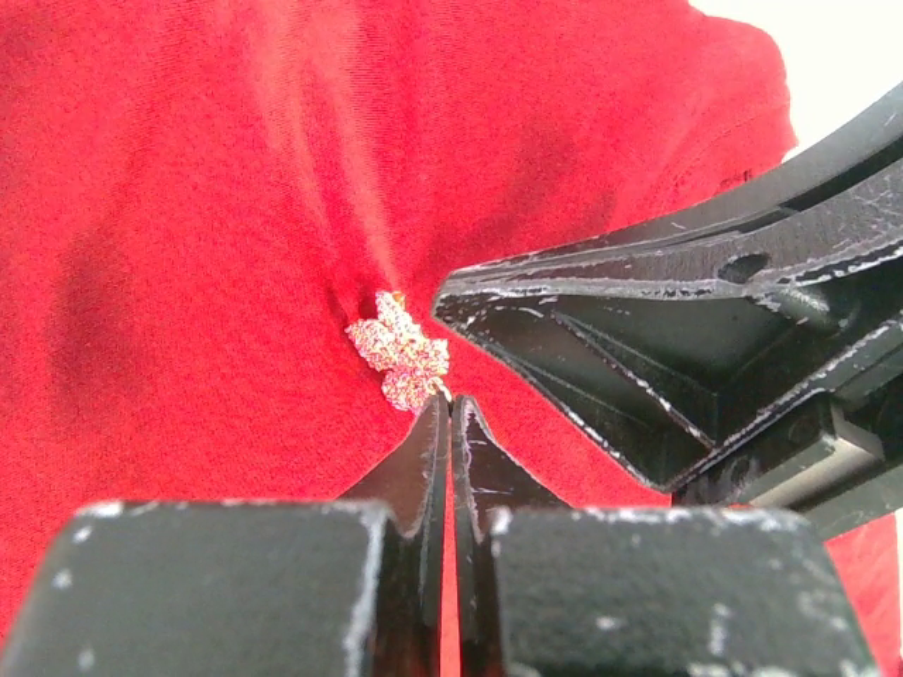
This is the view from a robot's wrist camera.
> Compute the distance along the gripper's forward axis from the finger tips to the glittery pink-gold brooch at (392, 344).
2.3 cm
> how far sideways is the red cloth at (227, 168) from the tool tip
Left by 6.0 cm
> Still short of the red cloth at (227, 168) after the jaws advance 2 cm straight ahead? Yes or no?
Yes
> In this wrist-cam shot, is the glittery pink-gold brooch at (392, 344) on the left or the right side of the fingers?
Left
